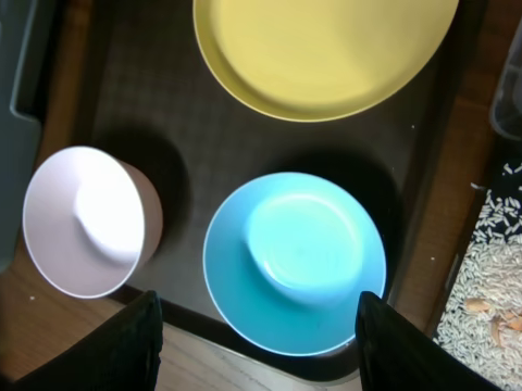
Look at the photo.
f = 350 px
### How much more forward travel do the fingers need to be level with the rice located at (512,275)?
About 115 millimetres.

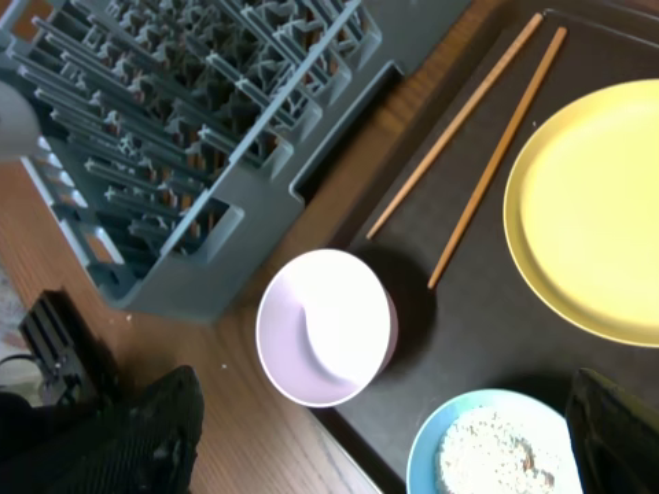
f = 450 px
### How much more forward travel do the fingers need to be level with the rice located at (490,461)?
About 141 millimetres.

